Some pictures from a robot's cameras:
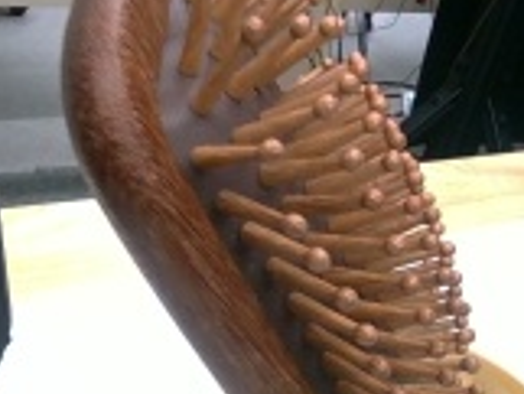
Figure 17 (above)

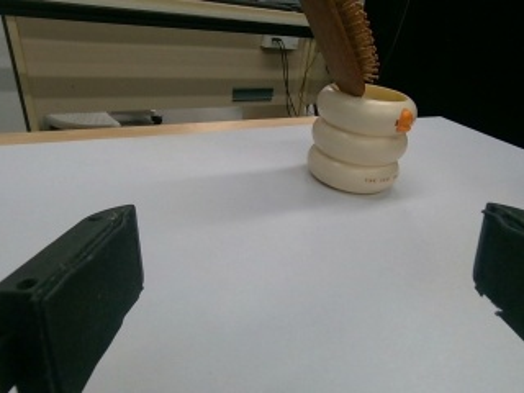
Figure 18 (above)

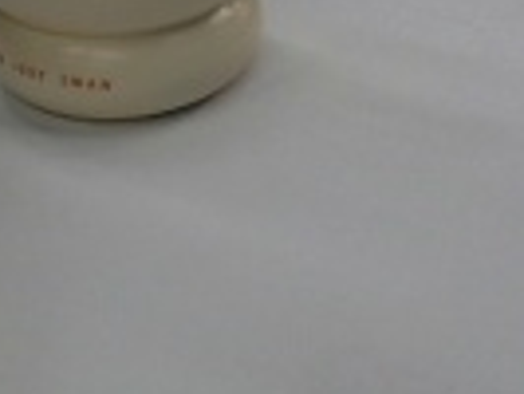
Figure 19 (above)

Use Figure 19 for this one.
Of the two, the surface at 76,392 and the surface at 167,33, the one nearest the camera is the surface at 76,392.
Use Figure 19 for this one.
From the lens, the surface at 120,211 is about 26.1 centimetres away.
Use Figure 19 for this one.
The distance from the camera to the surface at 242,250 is 24.9 centimetres.
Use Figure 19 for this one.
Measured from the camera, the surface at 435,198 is 27.1 centimetres away.
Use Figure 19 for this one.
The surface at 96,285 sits 23.4 centimetres from the camera.
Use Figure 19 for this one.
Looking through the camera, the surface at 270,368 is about 21.3 centimetres away.
